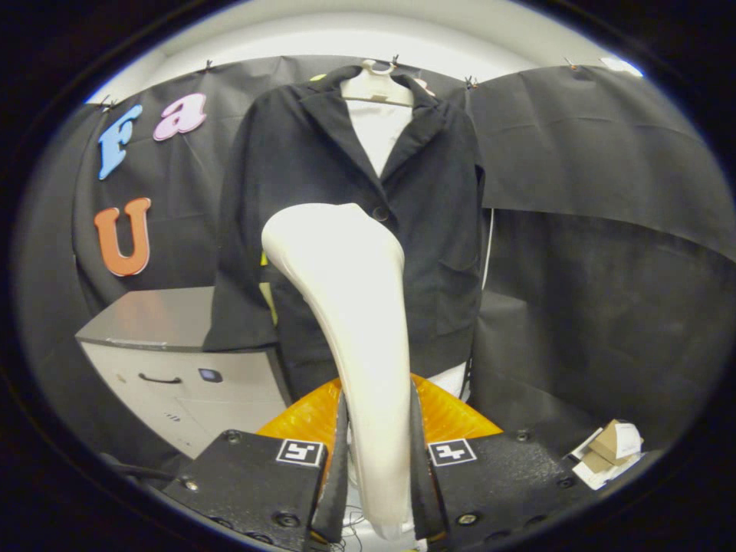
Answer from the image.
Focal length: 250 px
Does the point at (537, 398) appear deeper in the image than the jacket near (422, 192)? Yes or no? -> yes
Distance between the point at (547, 389) and the jacket near (422, 192) please
Roughly is fine. -> ~98 cm
Give the 3D distance separating the point at (537, 234) and the point at (537, 398). Roughly is fine. -> ~77 cm
camera to the point at (280, 124) distance pls
Roughly is fine. -> ~28 cm
Calculate the distance from the point at (280, 124) to the point at (317, 175). Roughly is fine. -> ~12 cm
